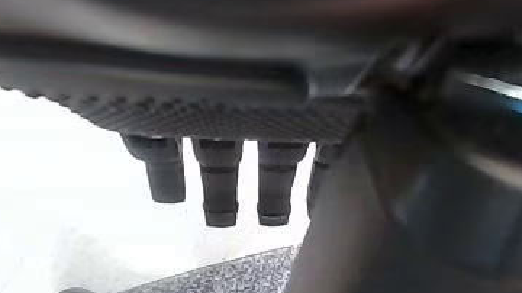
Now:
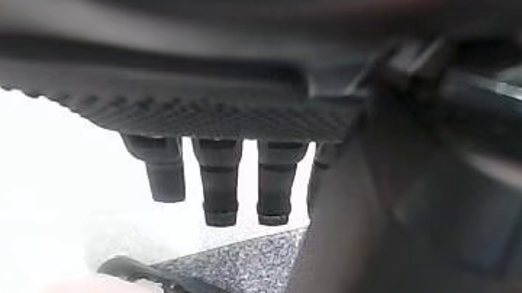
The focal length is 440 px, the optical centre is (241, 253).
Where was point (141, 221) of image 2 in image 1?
[96, 249]
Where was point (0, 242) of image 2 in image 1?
out of view
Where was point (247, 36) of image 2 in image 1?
on the gripper
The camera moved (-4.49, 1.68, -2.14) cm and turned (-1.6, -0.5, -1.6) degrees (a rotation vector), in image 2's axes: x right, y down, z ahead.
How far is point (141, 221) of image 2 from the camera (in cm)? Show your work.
Match in image 1: (96, 249)
Lens distortion: small
Corrected for the turn = (96, 249) rotated by (1.6, 0.5, 1.6) degrees = (100, 233)
Disparity in x = 100 − 141 = -41 px
Pixels from centre = 100 − 241 = -141 px
Depth = (focal length × move right − pixels from centre × move ahead) ÷ disparity = (440 × (-4.49) − (-141) × (-2.14)) ÷ (-41) = (-1975.6 − 301.74) ÷ (-41) = -2277.34 ÷ (-41) = 55.5 cm
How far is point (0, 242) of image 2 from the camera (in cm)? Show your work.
Match in image 1: out of view, so can't triangulate
Depth ≈ 53.9 cm
